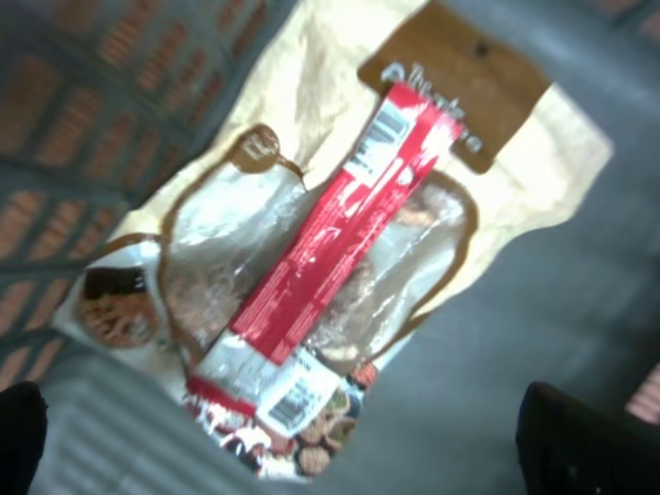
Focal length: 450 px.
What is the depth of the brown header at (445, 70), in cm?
19.6
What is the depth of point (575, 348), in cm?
21.3
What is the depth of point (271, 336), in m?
0.189
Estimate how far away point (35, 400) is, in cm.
9.2
